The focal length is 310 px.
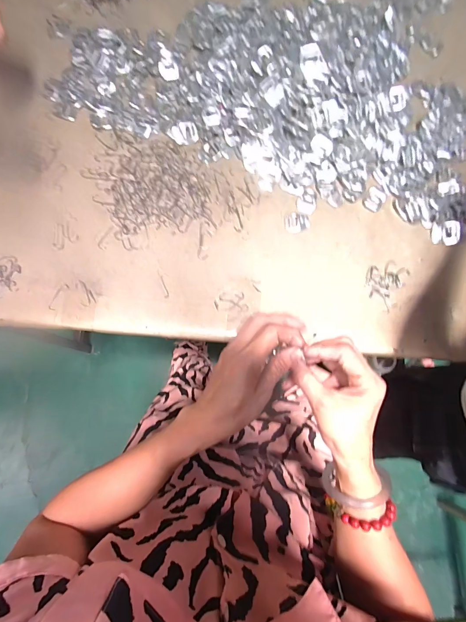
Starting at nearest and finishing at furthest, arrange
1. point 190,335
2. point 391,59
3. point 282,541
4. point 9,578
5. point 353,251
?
1. point 9,578
2. point 282,541
3. point 190,335
4. point 353,251
5. point 391,59

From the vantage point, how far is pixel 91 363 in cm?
114.1

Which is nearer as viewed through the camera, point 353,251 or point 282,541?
point 282,541

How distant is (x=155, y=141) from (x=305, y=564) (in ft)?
2.06

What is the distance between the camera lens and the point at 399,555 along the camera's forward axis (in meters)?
0.30

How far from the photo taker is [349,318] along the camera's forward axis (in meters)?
0.49

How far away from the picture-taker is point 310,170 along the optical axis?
53.1cm

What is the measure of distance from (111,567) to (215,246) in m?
0.41

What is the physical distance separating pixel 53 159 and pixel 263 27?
1.336ft

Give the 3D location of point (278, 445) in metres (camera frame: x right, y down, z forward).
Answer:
(0.078, 0.238, 0.535)

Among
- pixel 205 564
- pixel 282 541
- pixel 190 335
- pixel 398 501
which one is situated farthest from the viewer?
pixel 398 501

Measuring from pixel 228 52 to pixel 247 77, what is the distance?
0.06 m

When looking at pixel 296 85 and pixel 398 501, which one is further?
pixel 398 501

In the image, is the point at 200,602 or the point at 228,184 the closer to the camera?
the point at 200,602

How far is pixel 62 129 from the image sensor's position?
52.0cm

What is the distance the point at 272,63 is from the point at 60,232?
42.3 cm

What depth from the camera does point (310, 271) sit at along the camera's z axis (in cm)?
50.0

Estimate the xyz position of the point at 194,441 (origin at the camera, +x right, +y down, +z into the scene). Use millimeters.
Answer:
(-35, 120, 276)

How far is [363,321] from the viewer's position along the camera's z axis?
0.49 m

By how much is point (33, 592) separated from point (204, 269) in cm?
39.9

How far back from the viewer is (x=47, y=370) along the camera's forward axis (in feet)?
3.73

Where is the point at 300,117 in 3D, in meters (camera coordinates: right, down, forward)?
(0.106, -0.307, 0.534)

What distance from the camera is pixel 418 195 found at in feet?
1.75
